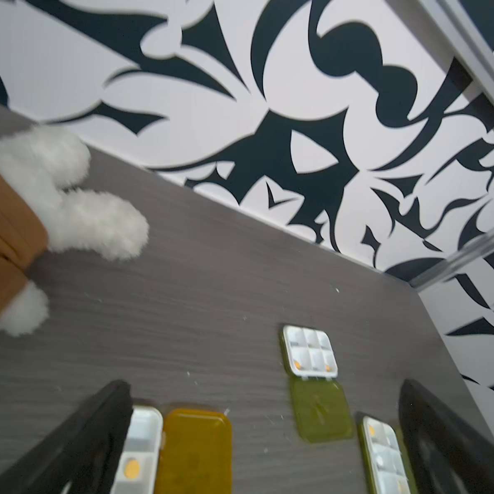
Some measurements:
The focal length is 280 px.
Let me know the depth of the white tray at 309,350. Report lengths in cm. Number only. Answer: 42.0
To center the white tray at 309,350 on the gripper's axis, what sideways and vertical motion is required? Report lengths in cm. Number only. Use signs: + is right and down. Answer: [8.1, 23.9]
